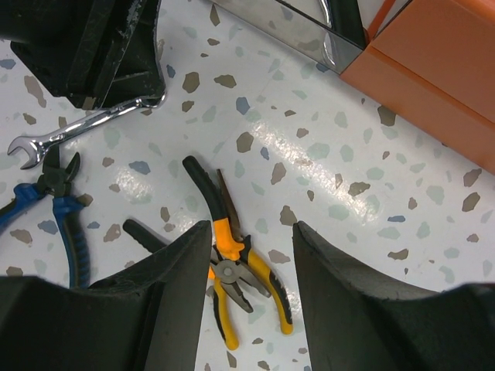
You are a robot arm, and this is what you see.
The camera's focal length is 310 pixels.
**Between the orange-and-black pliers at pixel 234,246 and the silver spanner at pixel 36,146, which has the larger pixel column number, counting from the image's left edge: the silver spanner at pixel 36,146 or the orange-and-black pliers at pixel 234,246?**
the orange-and-black pliers

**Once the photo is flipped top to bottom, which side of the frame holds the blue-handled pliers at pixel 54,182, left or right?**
left

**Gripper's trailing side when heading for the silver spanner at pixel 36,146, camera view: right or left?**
right

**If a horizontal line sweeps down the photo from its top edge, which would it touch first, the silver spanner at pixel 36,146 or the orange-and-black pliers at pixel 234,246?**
the silver spanner

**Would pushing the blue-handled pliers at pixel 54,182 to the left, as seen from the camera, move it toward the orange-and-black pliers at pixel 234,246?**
no

